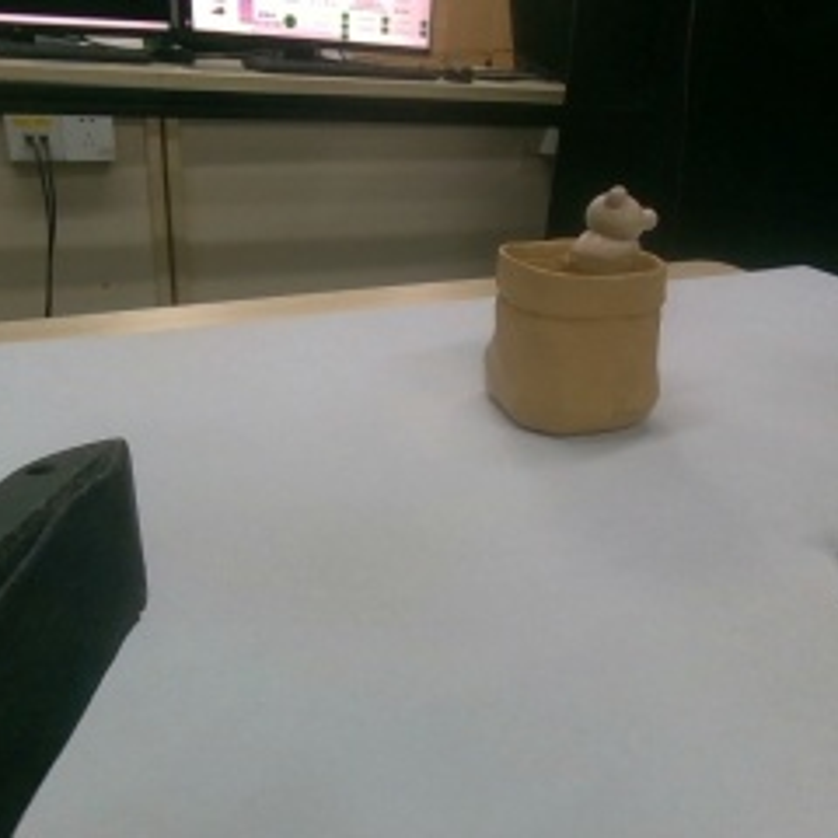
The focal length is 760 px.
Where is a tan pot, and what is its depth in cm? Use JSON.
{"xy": [574, 340], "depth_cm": 33.0}
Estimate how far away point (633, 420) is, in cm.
36.2
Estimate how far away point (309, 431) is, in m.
0.34
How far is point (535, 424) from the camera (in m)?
0.35
